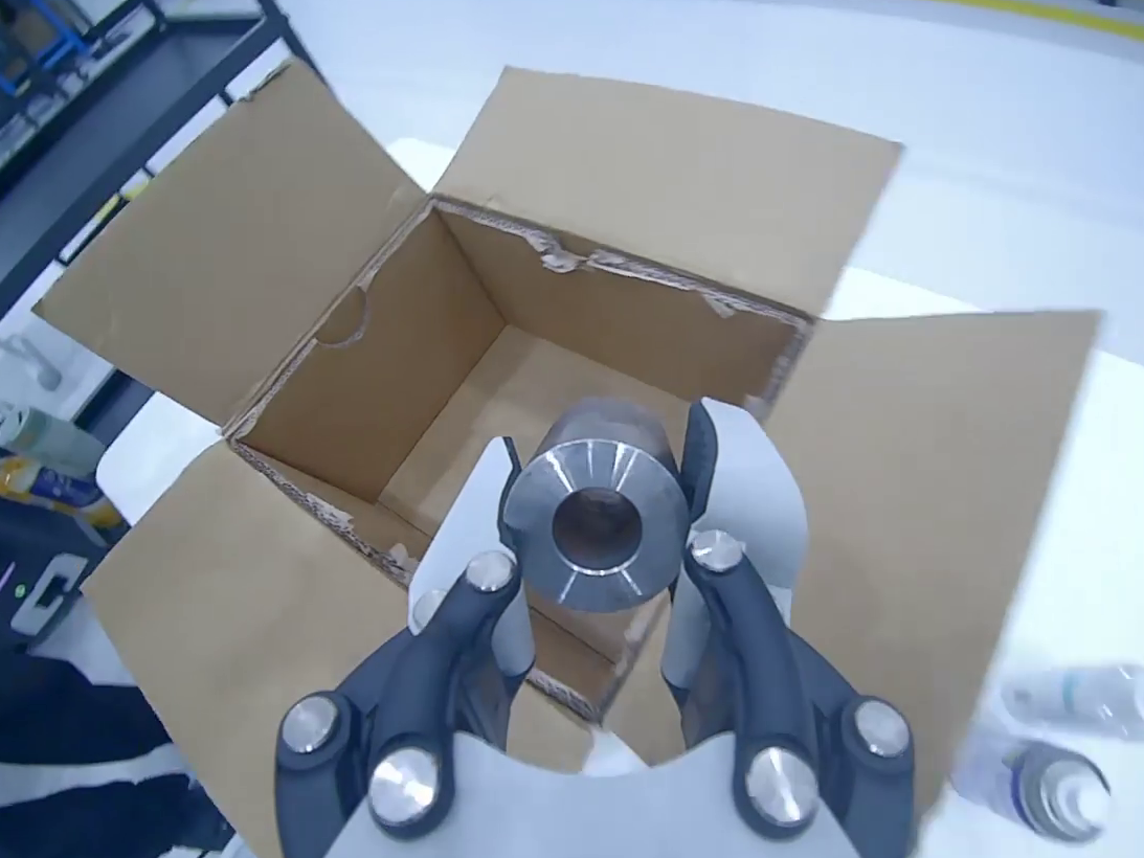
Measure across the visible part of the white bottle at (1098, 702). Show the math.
Actual span ≈ 3.4 cm
Endpoints: (1098, 665), (1098, 734)
Span in pixels = 734 − 665 = 69 px
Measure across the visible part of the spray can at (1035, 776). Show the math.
Actual span ≈ 4.1 cm
Endpoints: (1020, 824), (1047, 744)
Span in pixels = √((1047 − 1020)² + (824 − 744)²) = 84 px
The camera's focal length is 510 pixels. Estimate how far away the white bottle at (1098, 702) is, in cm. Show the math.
Depth = focal length × actual span ÷ span in pixels = 510 × 3.4 ÷ 69 = 25.1 cm
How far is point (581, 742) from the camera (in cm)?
21.1
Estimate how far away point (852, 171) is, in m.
0.289
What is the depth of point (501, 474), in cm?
11.4
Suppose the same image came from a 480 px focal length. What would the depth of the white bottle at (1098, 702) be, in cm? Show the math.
Depth = focal length × actual span ÷ span in pixels = 480 × 3.4 ÷ 69 = 23.7 cm
